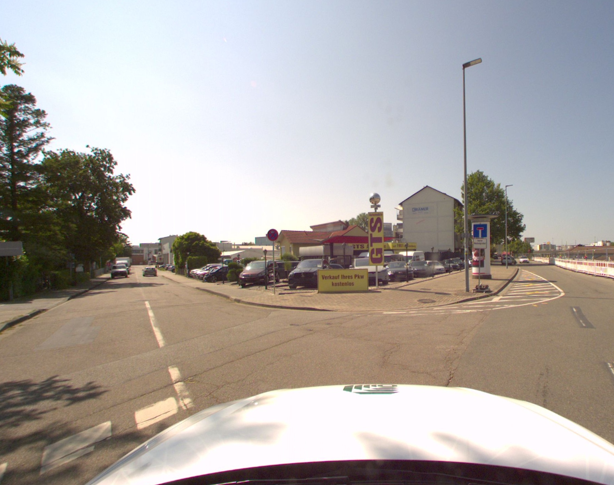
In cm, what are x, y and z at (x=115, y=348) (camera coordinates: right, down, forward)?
(-358, 203, 707)

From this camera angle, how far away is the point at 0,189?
29172 millimetres

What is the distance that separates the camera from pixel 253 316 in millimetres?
10474

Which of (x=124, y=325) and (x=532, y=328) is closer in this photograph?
(x=532, y=328)

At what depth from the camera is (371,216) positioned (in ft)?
52.7

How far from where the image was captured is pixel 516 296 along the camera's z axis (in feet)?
39.0

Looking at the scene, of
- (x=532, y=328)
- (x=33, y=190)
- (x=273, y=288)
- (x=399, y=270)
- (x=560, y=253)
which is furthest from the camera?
(x=560, y=253)

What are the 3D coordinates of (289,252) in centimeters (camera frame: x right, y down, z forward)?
(-231, 170, 5661)

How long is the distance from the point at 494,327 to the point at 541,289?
961 cm

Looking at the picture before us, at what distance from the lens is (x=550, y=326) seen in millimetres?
6354

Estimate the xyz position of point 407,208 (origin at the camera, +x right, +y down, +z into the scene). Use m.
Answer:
(20.28, -6.69, 63.42)

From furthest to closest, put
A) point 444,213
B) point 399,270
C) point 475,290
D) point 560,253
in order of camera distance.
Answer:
point 444,213, point 560,253, point 399,270, point 475,290

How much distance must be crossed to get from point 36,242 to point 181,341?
2638 centimetres

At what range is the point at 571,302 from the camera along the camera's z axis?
9.50 m

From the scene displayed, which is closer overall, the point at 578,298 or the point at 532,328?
the point at 532,328

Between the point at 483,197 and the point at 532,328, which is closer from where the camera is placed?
the point at 532,328

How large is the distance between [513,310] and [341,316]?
5149mm

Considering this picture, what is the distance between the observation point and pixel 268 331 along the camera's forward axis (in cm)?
776

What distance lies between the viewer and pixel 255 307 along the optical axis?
12928 millimetres

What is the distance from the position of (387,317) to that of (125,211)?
35907 millimetres

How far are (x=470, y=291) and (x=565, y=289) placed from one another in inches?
181

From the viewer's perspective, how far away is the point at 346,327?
7.83m

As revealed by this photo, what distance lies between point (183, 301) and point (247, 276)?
665 centimetres
